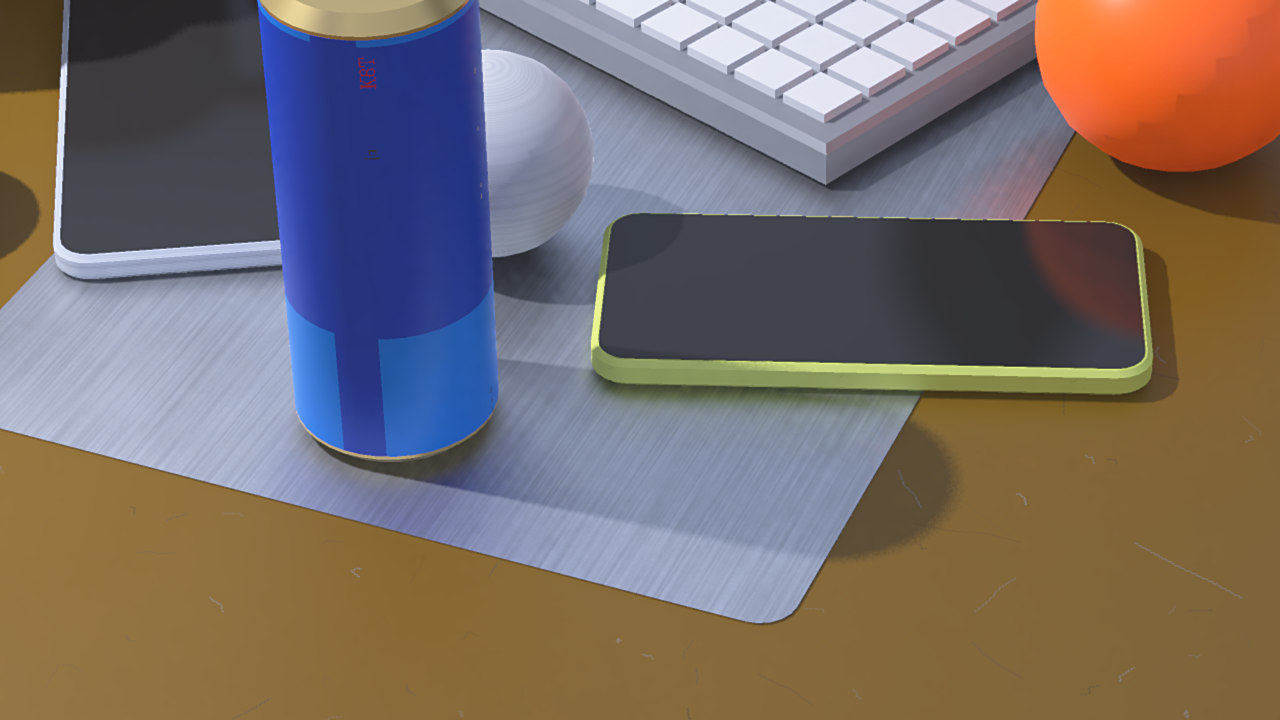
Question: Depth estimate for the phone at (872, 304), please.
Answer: About 95.8 cm

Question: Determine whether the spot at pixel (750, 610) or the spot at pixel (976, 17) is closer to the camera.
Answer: The spot at pixel (750, 610)

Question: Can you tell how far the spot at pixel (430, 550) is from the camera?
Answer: About 89.3 cm

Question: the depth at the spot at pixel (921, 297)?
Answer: About 96.1 cm

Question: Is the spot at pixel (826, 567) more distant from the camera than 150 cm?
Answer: No

